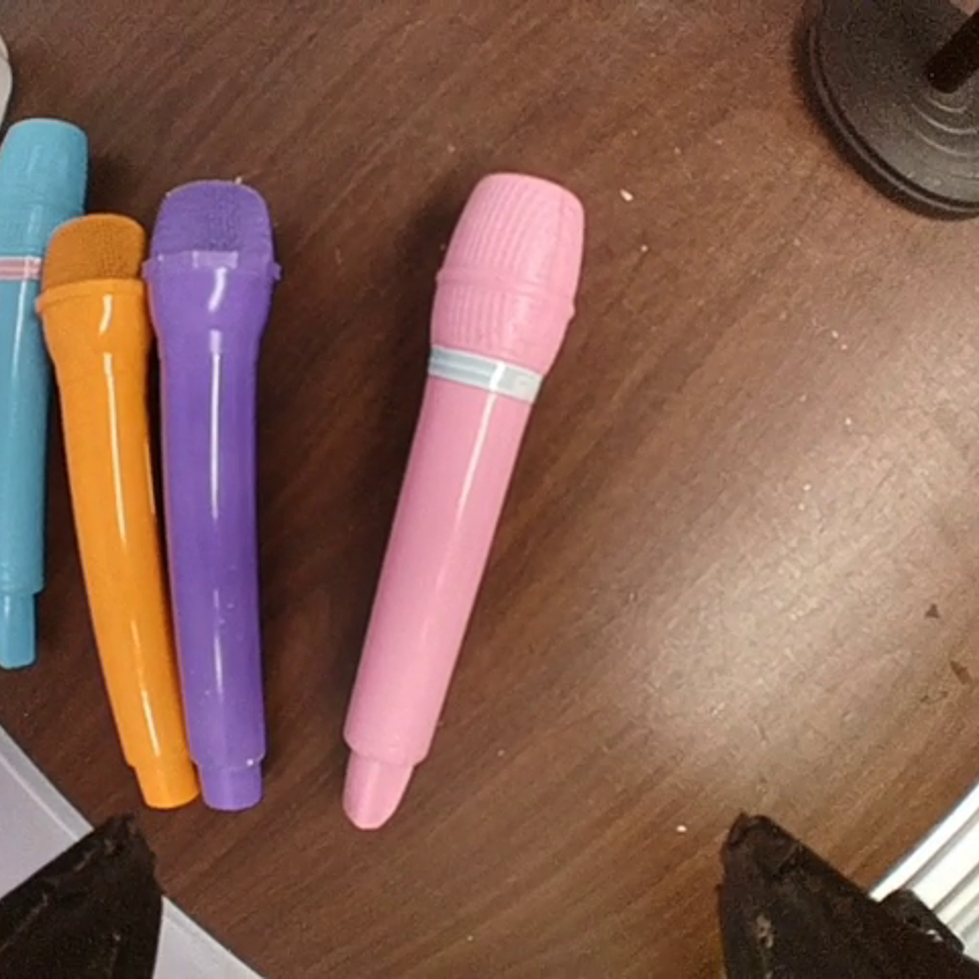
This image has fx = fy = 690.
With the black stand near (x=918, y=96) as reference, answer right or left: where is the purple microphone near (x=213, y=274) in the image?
left
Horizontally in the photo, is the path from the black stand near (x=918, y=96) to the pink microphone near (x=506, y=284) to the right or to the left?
left
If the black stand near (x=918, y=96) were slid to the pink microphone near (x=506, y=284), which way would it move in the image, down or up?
down
